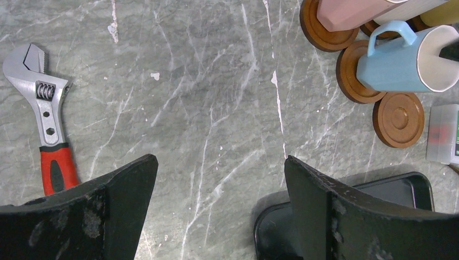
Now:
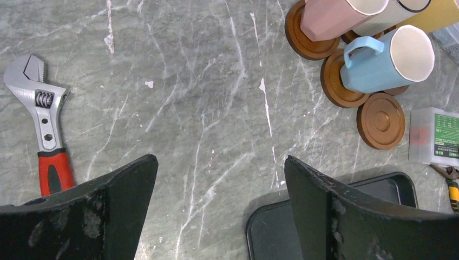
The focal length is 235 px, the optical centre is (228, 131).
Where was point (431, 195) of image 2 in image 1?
[448, 196]
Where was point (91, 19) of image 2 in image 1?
[93, 6]
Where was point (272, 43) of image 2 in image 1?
[286, 33]
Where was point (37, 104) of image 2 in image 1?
[38, 96]
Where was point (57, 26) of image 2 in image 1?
[58, 13]
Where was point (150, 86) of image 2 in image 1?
[156, 78]
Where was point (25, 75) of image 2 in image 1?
[25, 65]
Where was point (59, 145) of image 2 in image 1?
[62, 140]
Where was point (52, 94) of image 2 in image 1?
[54, 86]
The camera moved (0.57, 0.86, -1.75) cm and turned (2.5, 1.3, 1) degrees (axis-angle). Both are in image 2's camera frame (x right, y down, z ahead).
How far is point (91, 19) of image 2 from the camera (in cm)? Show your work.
Match in image 1: (93, 6)
Lens distortion: small
Corrected for the turn = (93, 6) rotated by (-2.5, -1.3, -1) degrees = (87, 20)
Parallax in x = 87 - 91 = -4 px, too small to triangulate
Depth by eye ≈ 32.3 cm
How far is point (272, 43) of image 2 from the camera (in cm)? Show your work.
Match in image 1: (286, 33)
Lens distortion: small
Corrected for the turn = (286, 33) rotated by (-2.5, -1.3, -1) degrees = (278, 44)
Parallax in x = 278 - 272 = 6 px, too small to triangulate
Depth by eye ≈ 40.0 cm
